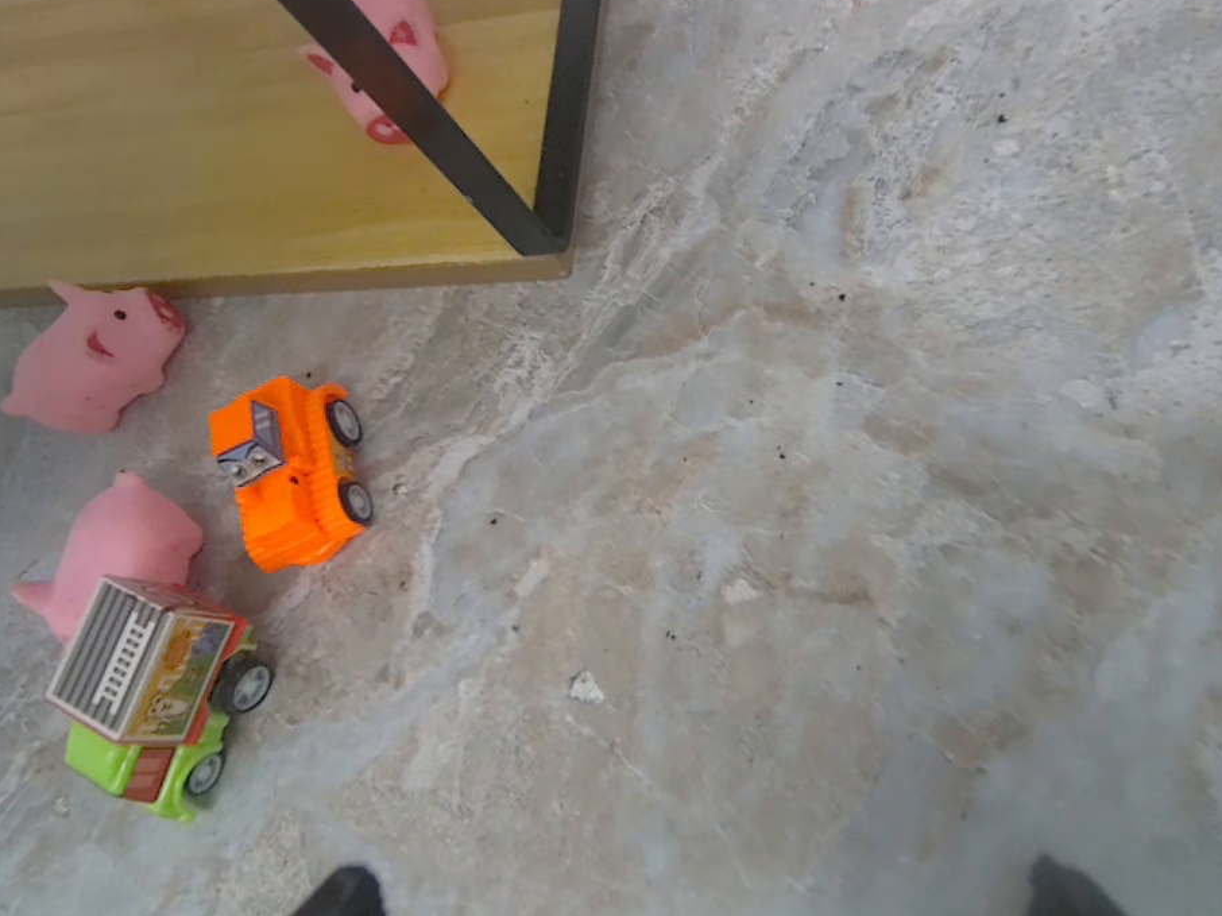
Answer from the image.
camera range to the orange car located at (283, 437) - 9.2 inches
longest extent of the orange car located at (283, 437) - 1.8 inches
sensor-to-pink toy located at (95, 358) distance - 10.3 inches
